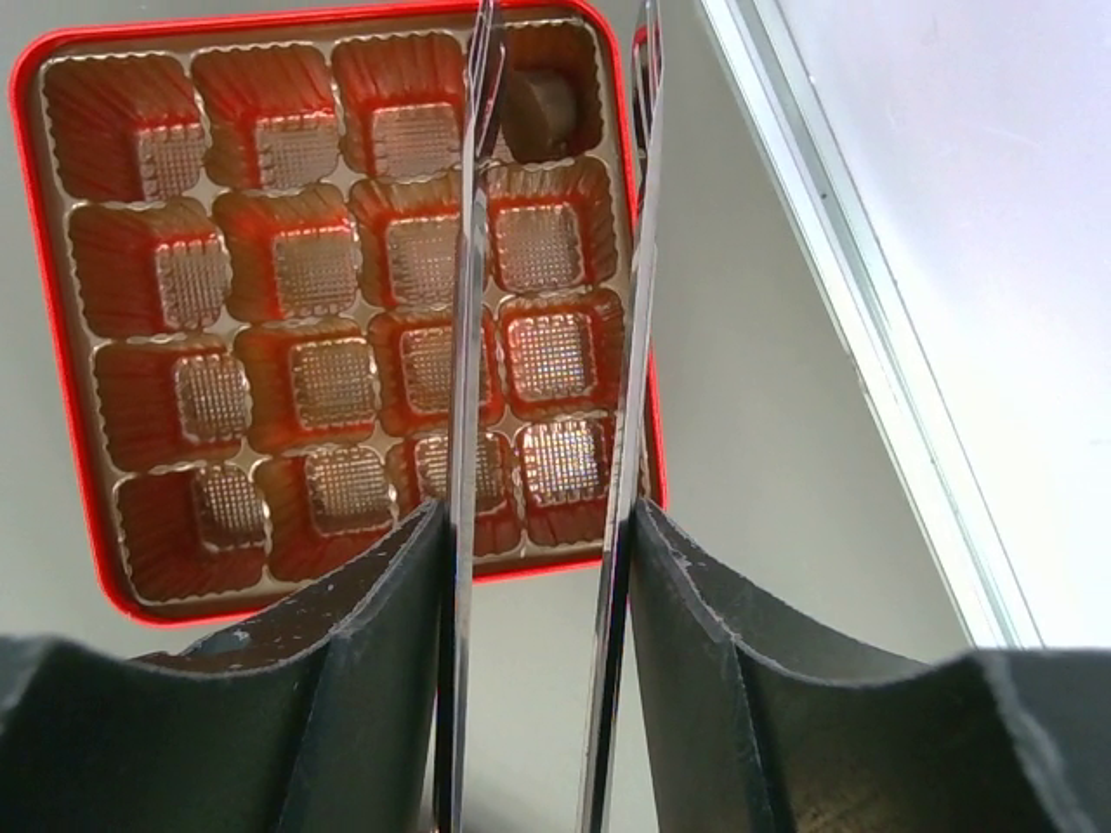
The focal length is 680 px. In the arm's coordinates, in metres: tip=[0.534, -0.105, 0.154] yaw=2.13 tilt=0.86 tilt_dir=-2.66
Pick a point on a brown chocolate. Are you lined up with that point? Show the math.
Brown chocolate: at (542, 106)
Spot straight below the gripper: (516, 469)
Gap right in the picture ≈ 0.007 m
Gap up in the picture ≈ 0.126 m
Picture right, in the arm's axes = (cos(yaw), sin(yaw)) = (cos(2.13), sin(2.13)) = (-0.531, 0.848)
Picture up, in the arm's axes = (-sin(yaw), cos(yaw)) = (-0.848, -0.531)
Move = gap right × picture right + gap up × picture up = 0.007 × (-0.531, 0.848) + 0.126 × (-0.848, -0.531) = (-0.111, -0.061) m
Target = tip + move = (0.534, -0.105) + (-0.111, -0.061) = (0.423, -0.166) m
Distance to move = √((-0.111)² + (-0.061)²) = 0.127 m
Lined up (within 0.02 m)? 0.127 ≥ 0.02, so no
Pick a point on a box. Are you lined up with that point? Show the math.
Box: at (174, 261)
Spot straight below the gripper: (516, 469)
Gap right in the picture ≈ -0.129 m
Gap up in the picture ≈ 0.078 m
Picture right, in the arm's axes = (cos(yaw), sin(yaw)) = (cos(2.13), sin(2.13)) = (-0.531, 0.848)
Picture up, in the arm's axes = (-sin(yaw), cos(yaw)) = (-0.848, -0.531)
Move = gap right × picture right + gap up × picture up = -0.129 × (-0.531, 0.848) + 0.078 × (-0.848, -0.531) = (0.002, -0.151) m
Target = tip + move = (0.534, -0.105) + (0.002, -0.151) = (0.536, -0.256) m
Distance to move = √(0.002² + (-0.151)²) = 0.151 m
Lined up (within 0.02 m)? 0.151 ≥ 0.02, so no
